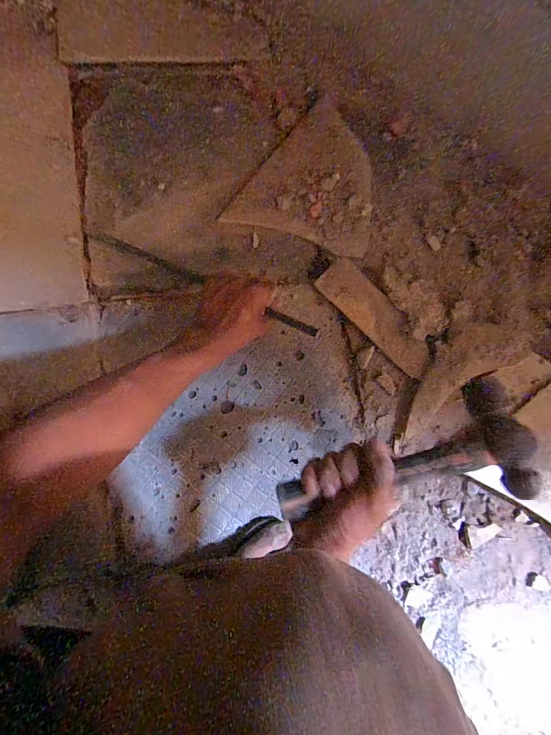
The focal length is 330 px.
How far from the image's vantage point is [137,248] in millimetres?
520

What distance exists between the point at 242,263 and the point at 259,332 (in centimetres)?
11.5

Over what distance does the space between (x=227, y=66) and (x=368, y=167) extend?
11.67 inches

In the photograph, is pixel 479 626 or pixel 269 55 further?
pixel 269 55

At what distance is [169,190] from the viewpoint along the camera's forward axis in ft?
1.766

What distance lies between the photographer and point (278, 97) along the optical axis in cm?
56.2

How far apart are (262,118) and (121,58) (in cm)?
25.5

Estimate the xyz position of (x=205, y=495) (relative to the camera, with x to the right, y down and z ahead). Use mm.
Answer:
(-105, 190, 495)

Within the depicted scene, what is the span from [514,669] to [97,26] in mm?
1209

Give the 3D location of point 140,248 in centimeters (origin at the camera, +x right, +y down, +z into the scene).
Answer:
(-21.1, -18.7, 52.0)

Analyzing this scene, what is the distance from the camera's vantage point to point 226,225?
1.750 ft

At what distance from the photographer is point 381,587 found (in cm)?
49.9

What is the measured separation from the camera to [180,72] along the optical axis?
1.848 feet

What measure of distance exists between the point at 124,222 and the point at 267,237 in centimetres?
22.5

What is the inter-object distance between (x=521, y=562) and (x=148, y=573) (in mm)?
564

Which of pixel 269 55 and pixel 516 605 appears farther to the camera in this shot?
pixel 269 55

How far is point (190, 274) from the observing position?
52.4cm

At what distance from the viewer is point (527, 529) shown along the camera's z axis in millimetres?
522

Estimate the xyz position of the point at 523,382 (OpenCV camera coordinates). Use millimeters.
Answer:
(399, 23, 532)

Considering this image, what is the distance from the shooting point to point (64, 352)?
0.493 m
